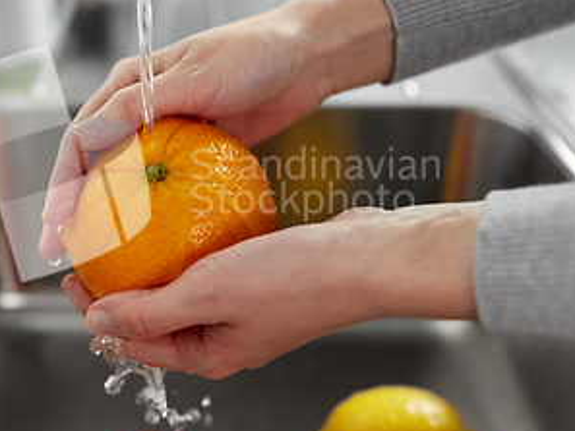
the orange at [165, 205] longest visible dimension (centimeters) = 8.4
